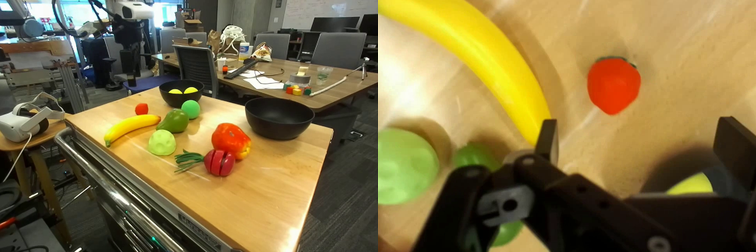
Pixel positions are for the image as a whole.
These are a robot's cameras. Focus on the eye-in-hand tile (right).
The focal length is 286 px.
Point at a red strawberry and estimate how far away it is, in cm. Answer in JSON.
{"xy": [614, 85], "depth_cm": 23.3}
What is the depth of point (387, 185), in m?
0.23
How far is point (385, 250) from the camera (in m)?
0.32
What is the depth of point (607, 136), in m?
0.29
